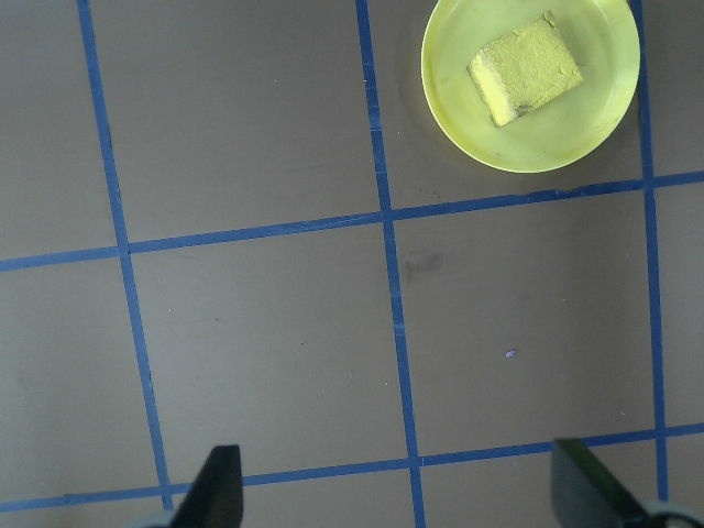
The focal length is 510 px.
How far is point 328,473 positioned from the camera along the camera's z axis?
19.52 inches

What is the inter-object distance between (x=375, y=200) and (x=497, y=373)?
0.20 metres

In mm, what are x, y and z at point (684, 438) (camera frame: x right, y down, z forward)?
(318, 170, 490)

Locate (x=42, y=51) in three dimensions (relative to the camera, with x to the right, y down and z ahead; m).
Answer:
(-0.277, -0.187, 0.445)

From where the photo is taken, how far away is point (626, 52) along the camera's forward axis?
432 mm

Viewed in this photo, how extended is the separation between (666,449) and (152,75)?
0.59 meters

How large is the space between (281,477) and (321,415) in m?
0.08

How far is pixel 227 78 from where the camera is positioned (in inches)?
17.64

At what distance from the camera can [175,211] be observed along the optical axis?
1.520 feet

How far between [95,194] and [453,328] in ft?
1.15

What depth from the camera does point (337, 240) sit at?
466 millimetres

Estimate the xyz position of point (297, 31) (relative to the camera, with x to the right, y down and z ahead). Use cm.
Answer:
(-5.1, -20.2, 44.3)

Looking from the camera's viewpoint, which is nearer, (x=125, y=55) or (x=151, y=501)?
(x=125, y=55)

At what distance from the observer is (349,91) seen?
44.9 centimetres

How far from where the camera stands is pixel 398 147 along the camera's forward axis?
0.46 meters

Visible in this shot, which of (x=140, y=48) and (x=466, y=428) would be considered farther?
(x=466, y=428)

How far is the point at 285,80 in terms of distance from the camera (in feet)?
1.47

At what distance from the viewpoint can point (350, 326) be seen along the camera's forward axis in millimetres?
477

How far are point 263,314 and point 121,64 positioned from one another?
254mm

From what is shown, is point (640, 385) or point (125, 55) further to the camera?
point (640, 385)

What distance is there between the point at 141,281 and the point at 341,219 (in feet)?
0.64
